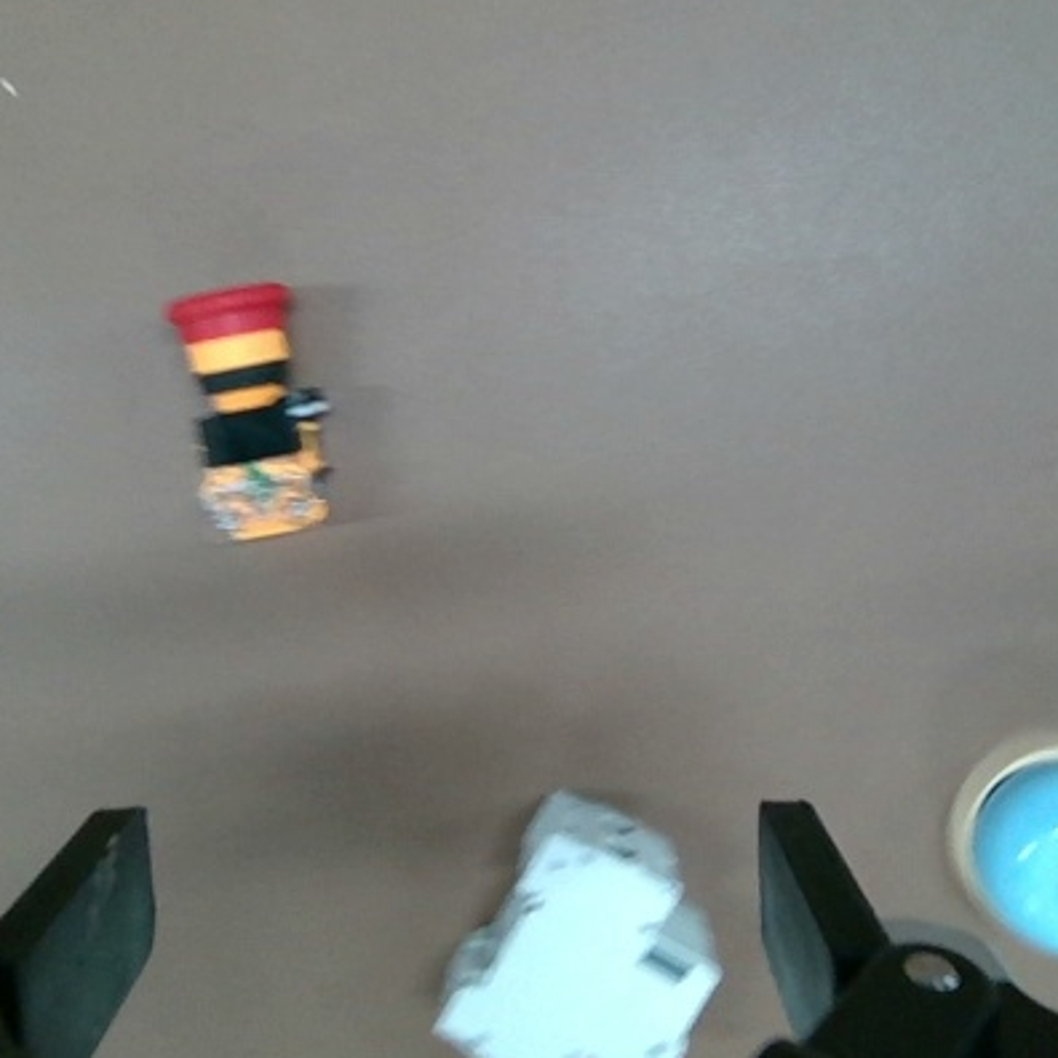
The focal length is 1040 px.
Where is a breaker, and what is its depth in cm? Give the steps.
Position in the image: (583, 965)
Edge pixels: (501, 911), (696, 1023)
Size in the image = sqrt((696 - 501)^2 + (1023 - 911)^2) = 225 px
Real size: about 6.7 cm
Distance = focal length * real size / size in the image = 1040 * 6.7 / 225 = 31.0 cm
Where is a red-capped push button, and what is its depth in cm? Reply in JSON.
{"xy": [255, 415], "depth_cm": 31.5}
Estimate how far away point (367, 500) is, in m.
0.342
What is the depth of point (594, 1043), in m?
0.314
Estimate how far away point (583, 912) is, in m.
0.311
